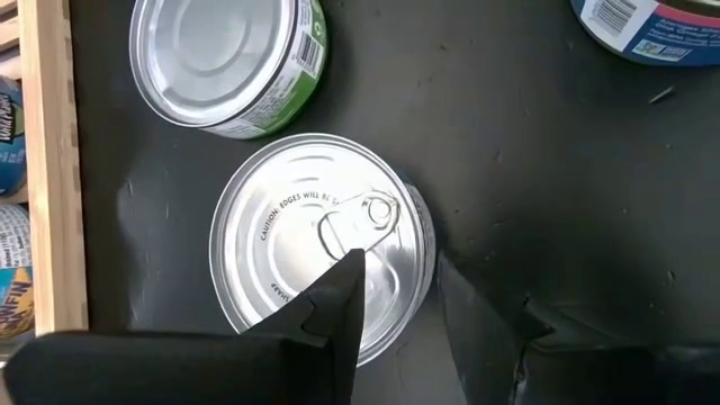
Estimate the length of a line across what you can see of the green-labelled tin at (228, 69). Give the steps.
Real size ≈ 8.2 cm
Edges: (132, 69), (322, 69)
Apparent size = 322 - 132 = 190 px
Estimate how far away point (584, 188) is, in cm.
13.0
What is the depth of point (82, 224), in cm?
21.4
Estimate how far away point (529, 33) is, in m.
0.139
